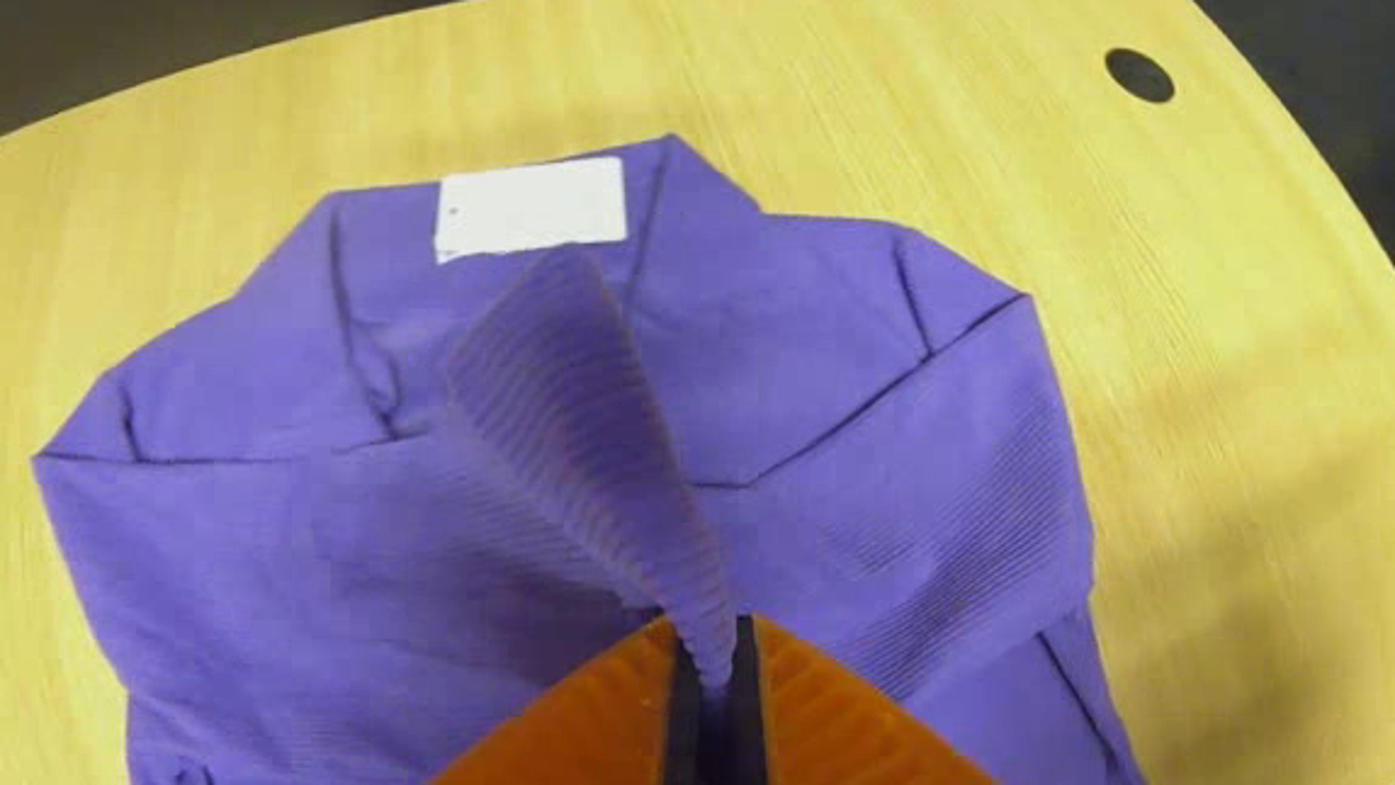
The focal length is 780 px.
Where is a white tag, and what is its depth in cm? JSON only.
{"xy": [552, 202], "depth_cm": 36.7}
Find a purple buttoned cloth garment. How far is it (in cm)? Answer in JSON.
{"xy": [433, 462], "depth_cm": 30.3}
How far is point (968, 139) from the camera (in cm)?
42.6
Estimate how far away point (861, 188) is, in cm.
40.1
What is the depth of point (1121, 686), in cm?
27.7
